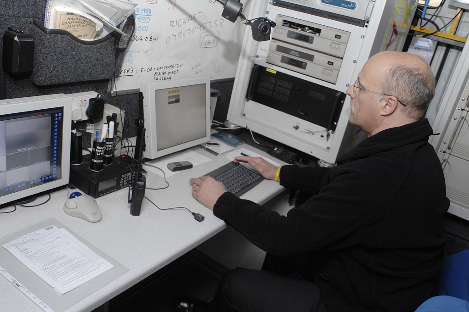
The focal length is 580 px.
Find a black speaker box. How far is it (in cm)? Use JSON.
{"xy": [18, 53], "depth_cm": 186.1}
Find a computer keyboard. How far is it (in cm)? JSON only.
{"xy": [236, 177], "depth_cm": 234.0}
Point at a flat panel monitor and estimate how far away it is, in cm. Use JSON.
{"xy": [176, 115], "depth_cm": 238.6}
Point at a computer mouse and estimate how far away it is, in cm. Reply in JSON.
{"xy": [82, 207], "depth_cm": 186.9}
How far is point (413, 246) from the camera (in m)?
1.869
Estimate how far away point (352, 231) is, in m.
1.863
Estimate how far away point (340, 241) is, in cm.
190.4
